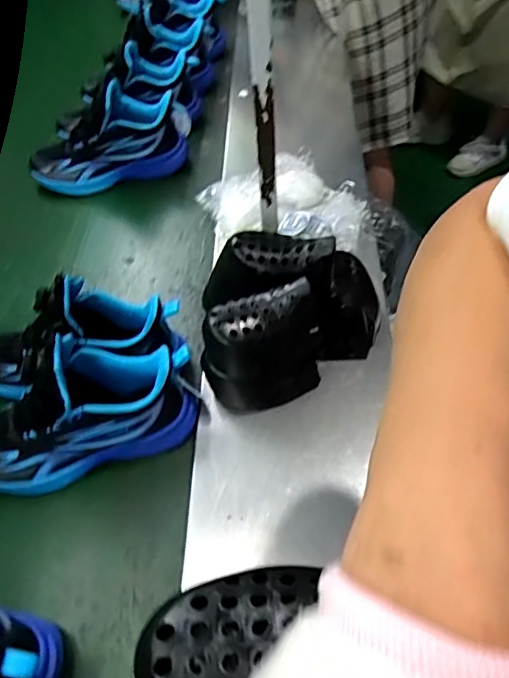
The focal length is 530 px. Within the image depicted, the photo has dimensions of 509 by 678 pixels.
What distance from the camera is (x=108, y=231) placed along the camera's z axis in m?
0.94

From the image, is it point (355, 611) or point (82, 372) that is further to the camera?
point (82, 372)

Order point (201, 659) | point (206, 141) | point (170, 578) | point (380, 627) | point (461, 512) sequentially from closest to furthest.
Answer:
point (380, 627) < point (461, 512) < point (201, 659) < point (170, 578) < point (206, 141)

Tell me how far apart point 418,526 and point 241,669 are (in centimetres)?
15.2

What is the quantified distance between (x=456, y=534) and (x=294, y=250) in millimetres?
441

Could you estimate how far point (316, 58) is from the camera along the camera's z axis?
1.28 meters

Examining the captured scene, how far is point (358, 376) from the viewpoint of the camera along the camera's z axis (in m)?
0.64

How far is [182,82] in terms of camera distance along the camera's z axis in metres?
1.01

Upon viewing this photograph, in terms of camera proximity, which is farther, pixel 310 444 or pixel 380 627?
pixel 310 444

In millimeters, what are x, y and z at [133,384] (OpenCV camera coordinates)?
(-141, 53, 613)

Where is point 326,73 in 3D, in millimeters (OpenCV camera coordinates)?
(178, -653, 1292)

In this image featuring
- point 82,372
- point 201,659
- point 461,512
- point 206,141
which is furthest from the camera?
point 206,141

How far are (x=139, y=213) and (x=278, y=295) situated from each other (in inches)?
20.12

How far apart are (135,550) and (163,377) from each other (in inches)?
7.27

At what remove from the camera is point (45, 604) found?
526 mm

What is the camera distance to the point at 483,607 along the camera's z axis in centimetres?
14.3

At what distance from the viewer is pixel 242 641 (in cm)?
27.0

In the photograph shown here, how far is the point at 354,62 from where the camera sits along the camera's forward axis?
49.85 inches

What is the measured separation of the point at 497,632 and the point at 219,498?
45.1 centimetres

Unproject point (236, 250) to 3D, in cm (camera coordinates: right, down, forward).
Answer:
(-2.0, -9.7, 57.5)

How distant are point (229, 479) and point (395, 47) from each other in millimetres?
1157

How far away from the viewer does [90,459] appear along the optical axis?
577 millimetres
